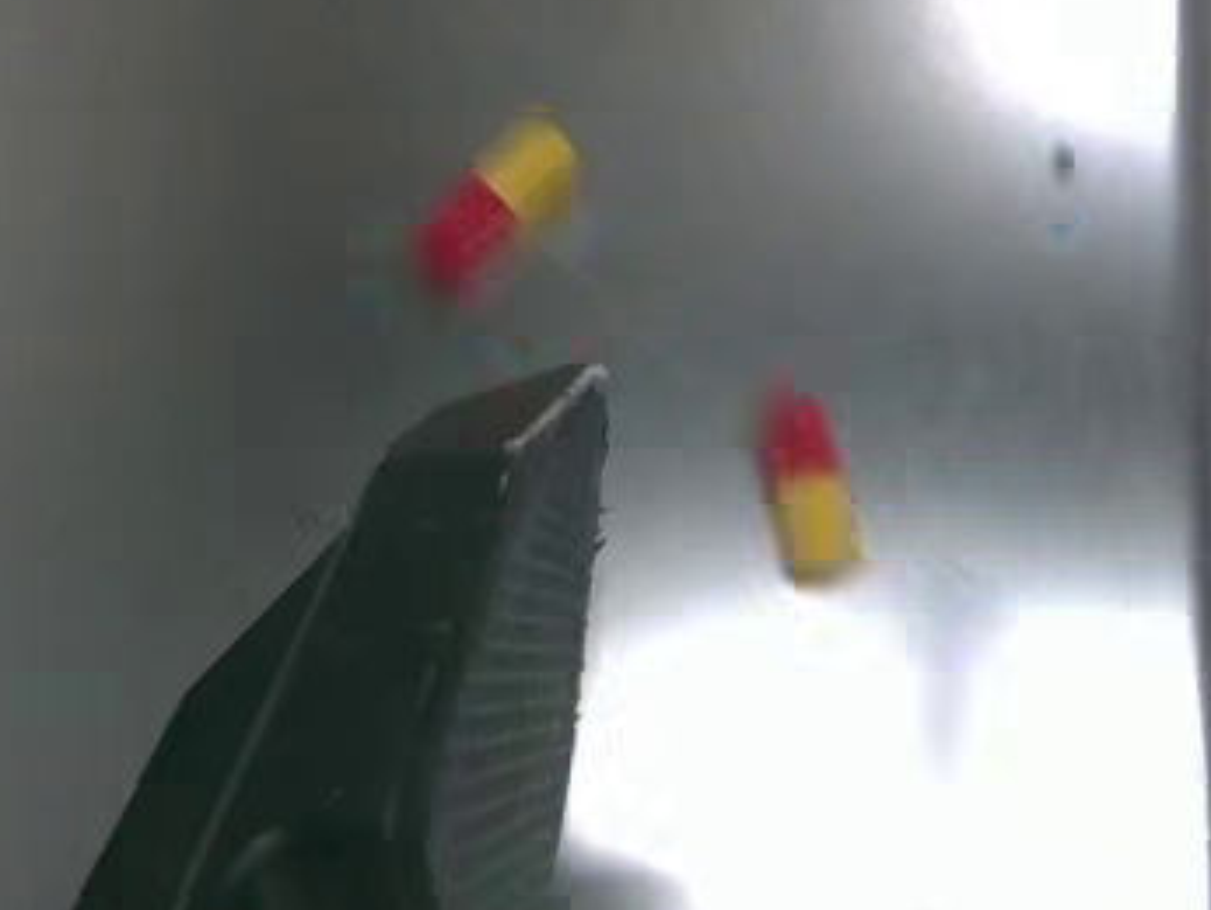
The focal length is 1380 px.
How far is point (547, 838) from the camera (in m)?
0.081
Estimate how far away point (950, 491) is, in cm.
14.6
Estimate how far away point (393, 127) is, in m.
0.160
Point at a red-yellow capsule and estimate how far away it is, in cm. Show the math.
Position in the image: (803, 488)
Endpoints: (790, 388), (824, 581)
Apparent size = sqrt((824 - 790)^2 + (581 - 388)^2) = 196 px
Real size: about 2.1 cm
Depth = focal length * real size / apparent size = 1380 * 2.1 / 196 = 14.8 cm
